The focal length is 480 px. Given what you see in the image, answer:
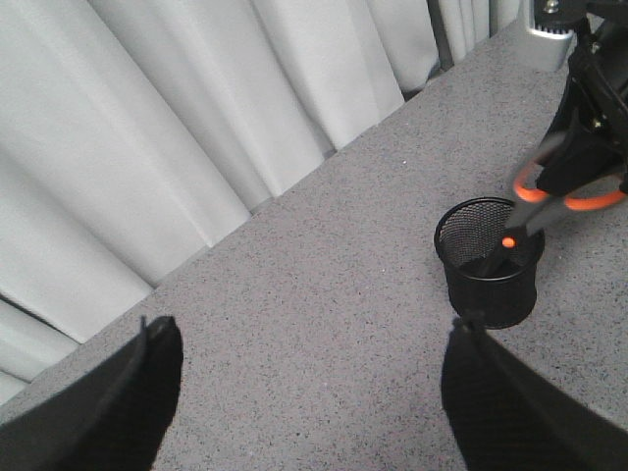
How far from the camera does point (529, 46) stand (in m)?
0.277

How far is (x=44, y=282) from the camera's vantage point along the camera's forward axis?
522mm

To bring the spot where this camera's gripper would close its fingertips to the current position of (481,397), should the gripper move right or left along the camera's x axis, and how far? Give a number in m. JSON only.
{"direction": "right", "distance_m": 0.033}

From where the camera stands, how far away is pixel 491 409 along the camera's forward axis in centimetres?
9.0

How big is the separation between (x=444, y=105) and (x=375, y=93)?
10.3 cm

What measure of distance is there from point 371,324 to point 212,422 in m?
0.189

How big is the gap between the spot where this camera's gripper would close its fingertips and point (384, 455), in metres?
0.361

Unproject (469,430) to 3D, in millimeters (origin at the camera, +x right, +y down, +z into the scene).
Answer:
(31, 44, 99)

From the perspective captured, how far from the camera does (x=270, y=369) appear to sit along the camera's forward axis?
509 mm

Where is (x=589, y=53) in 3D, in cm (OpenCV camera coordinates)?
(16.1, -9.5, 28.7)

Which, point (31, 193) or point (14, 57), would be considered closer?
point (14, 57)

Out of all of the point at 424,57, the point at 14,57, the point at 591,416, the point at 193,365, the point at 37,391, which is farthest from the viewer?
the point at 424,57

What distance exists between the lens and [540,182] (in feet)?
1.174

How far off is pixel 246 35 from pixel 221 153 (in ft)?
0.479

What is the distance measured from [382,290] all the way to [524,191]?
20.5 cm

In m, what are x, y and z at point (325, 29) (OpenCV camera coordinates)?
(0.012, -0.218, 0.569)

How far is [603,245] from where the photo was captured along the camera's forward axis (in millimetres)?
487

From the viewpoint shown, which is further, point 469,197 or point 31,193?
point 469,197

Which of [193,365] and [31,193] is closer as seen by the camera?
[31,193]

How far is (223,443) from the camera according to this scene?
1.557ft

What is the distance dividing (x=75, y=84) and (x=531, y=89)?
0.551 metres

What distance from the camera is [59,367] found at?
0.588 meters

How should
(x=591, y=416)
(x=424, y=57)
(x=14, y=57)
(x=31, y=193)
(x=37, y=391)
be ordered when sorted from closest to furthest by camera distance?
(x=591, y=416), (x=14, y=57), (x=31, y=193), (x=37, y=391), (x=424, y=57)

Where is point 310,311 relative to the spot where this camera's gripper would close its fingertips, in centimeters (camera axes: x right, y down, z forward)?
(-0.4, 7.3, 42.2)

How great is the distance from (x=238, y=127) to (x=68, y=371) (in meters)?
0.354

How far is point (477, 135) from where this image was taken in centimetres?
63.0

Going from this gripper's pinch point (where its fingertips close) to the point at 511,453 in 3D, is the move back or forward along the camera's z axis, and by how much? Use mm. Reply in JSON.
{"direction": "back", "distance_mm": 34}
